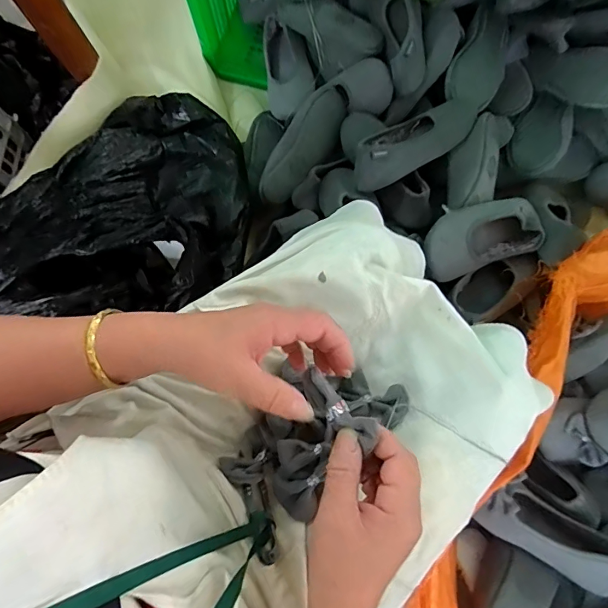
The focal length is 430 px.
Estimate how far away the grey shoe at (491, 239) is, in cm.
69.1
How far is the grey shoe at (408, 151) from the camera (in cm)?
72.5
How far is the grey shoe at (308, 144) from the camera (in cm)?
78.7
